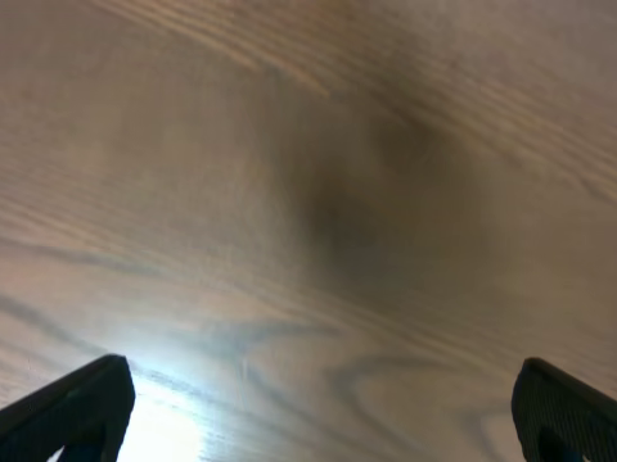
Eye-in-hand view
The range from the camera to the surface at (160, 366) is 30.2cm.
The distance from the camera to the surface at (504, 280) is 34.4cm.
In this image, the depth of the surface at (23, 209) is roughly 30.3cm.
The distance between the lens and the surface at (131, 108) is 32.3cm.
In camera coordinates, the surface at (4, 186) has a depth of 30.4cm.
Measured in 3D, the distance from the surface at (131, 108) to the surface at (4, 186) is 10.6cm.
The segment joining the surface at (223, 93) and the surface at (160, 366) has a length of 21.3cm.
